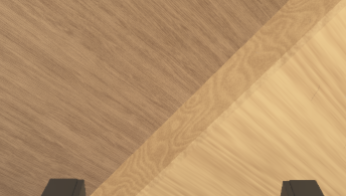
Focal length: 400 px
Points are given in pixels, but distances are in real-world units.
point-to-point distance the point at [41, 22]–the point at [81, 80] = 17.7 cm
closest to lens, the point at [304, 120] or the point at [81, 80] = the point at [304, 120]
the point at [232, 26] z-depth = 107.3 cm
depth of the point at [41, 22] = 95.3 cm
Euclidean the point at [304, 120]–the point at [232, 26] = 92.7 cm
